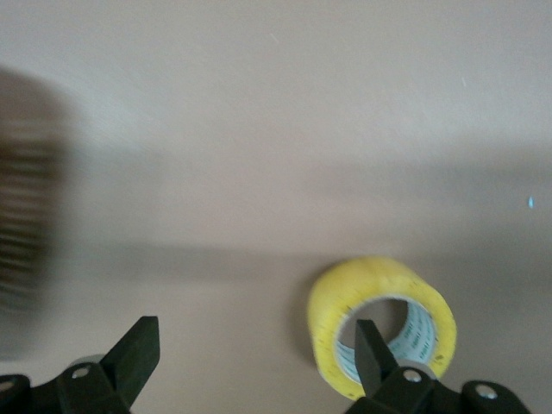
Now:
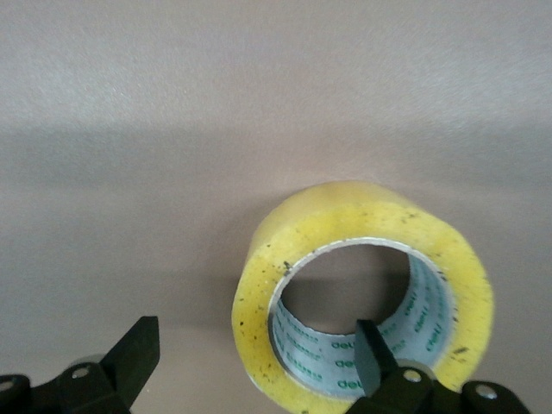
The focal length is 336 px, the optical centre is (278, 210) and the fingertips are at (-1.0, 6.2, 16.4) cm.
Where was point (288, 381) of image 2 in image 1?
[343, 375]
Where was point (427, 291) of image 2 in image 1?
[419, 323]
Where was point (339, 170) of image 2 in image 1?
[368, 248]
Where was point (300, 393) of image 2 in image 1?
[349, 383]
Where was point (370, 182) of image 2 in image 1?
[386, 256]
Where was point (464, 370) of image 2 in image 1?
[441, 369]
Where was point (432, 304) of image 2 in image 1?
[423, 331]
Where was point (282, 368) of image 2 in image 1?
[339, 368]
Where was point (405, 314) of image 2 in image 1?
[405, 337]
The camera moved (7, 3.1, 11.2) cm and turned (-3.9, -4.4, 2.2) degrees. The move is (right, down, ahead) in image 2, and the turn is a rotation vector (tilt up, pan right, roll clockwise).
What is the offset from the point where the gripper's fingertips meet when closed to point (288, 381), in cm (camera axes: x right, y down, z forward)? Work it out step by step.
Match in image 1: (343, 375)
Lens distortion: small
With the camera's turn undone = (343, 375) rotated by (3.9, 4.4, -2.2) degrees = (374, 347)
Parallax in x = 374 - 288 = 86 px
Pixels from centre = 374 - 278 = 96 px
Depth = (focal length * move right - pixels from centre * move ahead) / parallax = (336 * 7 - 96 * 11.2) / 86 = (2352 - 1075.2) / 86 = 1276.8 / 86 = 14.8 cm
Right of the camera = (x - centre x) * depth / focal length = (288 - 278) * 14.8 / 336 = 0.4 cm
Down from the camera = (y - centre y) * depth / focal length = (381 - 210) * 14.8 / 336 = 7.5 cm
From the fingertips = (right, down, depth) - fingertips = (0.4, 7.5, 14.8) - (-1.0, 6.2, 16.4) = (1.4, 1.3, -1.6) cm
Is that point where the fingertips would close? maybe
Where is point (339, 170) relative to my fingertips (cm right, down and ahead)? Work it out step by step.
Match in image 1: (368, 248)
Lens distortion: small
With the camera's turn undone = (368, 248) rotated by (3.9, 4.4, -2.2) degrees = (397, 222)
Parallax in x = 397 - 339 = 58 px
Pixels from centre = 397 - 278 = 119 px
Depth = (focal length * move right - pixels from centre * move ahead) / parallax = (336 * 7 - 119 * 11.2) / 58 = (2352 - 1332.8) / 58 = 1019.2 / 58 = 17.6 cm
Right of the camera = (x - centre x) * depth / focal length = (339 - 278) * 17.6 / 336 = 3.2 cm
Down from the camera = (y - centre y) * depth / focal length = (170 - 210) * 17.6 / 336 = -2.1 cm
From the fingertips = (right, down, depth) - fingertips = (3.2, -2.1, 17.6) - (-1.0, 6.2, 16.4) = (4.2, -8.3, 1.2) cm
Is that point where the fingertips would close? no
